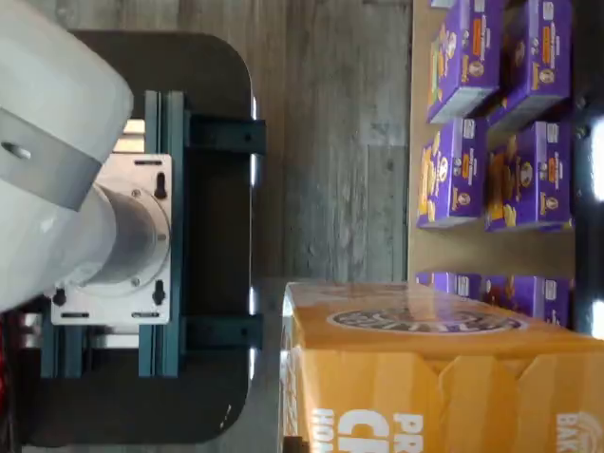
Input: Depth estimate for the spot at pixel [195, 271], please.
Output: Looks like 0.713 m.
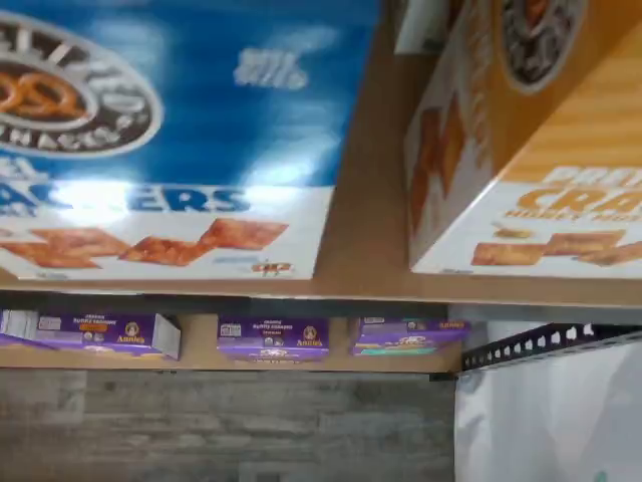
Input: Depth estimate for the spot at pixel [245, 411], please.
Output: Looks like 0.985 m.
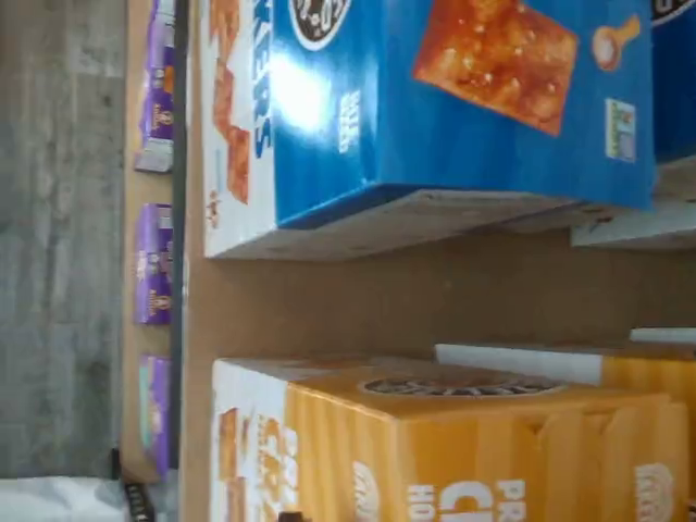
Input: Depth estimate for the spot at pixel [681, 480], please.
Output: Looks like 0.150 m.
